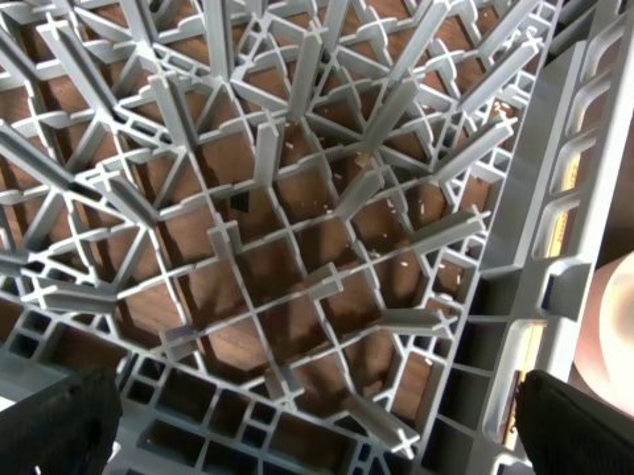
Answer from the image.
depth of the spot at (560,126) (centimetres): 26.7
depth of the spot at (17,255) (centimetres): 23.6
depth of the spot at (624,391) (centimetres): 23.5
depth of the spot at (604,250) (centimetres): 31.1
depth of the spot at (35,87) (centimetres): 26.8
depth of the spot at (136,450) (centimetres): 18.5
